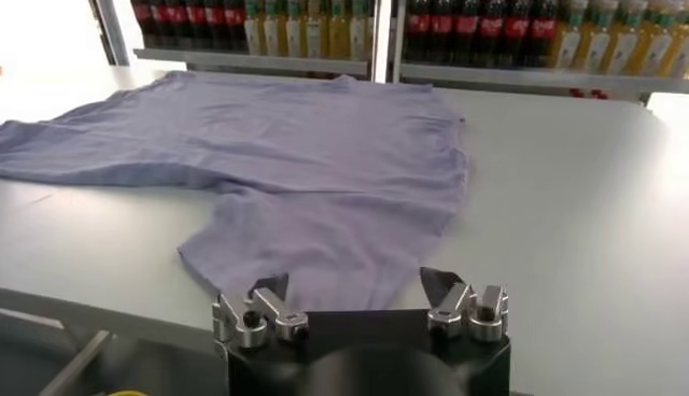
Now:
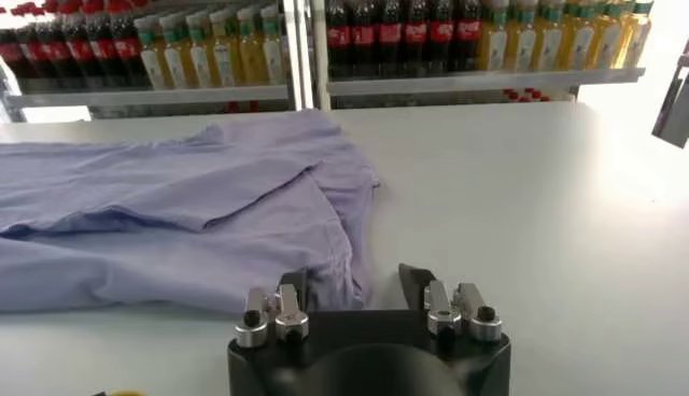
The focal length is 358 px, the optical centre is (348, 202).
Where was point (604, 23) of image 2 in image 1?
[684, 32]
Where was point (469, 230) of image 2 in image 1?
[512, 176]
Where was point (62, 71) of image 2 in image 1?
[179, 31]
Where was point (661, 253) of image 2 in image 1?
[651, 206]
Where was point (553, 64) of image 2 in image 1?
[624, 68]
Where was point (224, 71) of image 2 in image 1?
[312, 44]
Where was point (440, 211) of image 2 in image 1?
[492, 162]
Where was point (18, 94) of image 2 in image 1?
[142, 47]
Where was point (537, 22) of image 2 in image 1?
[613, 25]
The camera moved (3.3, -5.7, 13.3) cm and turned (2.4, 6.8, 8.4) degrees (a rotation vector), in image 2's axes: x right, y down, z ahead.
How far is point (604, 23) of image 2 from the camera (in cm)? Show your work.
In image 1: (684, 32)
Lens distortion: small
Corrected for the turn = (684, 32) rotated by (-2.4, -6.8, -8.4) degrees = (583, 25)
Disparity in x = 583 - 604 = -21 px
Pixels from centre = 583 - 348 = 235 px
Depth = (focal length · move right - pixels from centre · move ahead) / disparity = (358 · 3.3 - 235 · 13.3) / (-21) = (1181.4 - 3125.5) / (-21) = -1944.1 / (-21) = 92.6 cm
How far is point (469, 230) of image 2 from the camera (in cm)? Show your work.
In image 1: (512, 176)
Lens distortion: small
Corrected for the turn = (512, 176) rotated by (-2.4, -6.8, -8.4) degrees = (459, 172)
Disparity in y = 172 - 230 = -58 px
Pixels from centre = 172 - 202 = -30 px
Depth = (focal length · move down - pixels from centre · move ahead) / disparity = (358 · (-5.7) - (-30) · 13.3) / (-58) = (-2040.6 - (-399)) / (-58) = -1641.6 / (-58) = 28.3 cm
